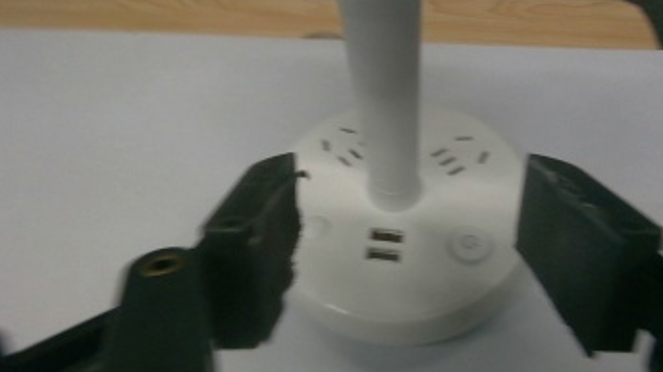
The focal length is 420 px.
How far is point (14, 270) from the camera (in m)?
0.211
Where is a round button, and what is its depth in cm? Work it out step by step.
Location: (471, 243)
Opposite edges: (450, 245), (492, 245)
Size in pixels = 492 - 450 = 42 px
Real size ≈ 1.6 cm
Depth = focal length · real size / size in pixels = 420 · 1.6 / 42 = 16.0 cm
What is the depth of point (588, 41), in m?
0.317
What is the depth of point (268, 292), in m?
0.077
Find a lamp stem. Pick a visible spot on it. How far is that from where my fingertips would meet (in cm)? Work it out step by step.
Where the fingertips would meet: at (400, 187), depth ≈ 11.2 cm
Lamp stem: at (384, 18), depth ≈ 11.1 cm
Ahead = object depth - fingertip depth = 11.1 - 11.2 = -0.1 cm
Right of the fingertips ≈ -0.4 cm
Down from the fingertips ≈ -4.5 cm
Straight-line distance = √(ahead² + right² + down²) = √((-0.1)² + (-0.4)² + (-4.5)²) = 4.5 cm
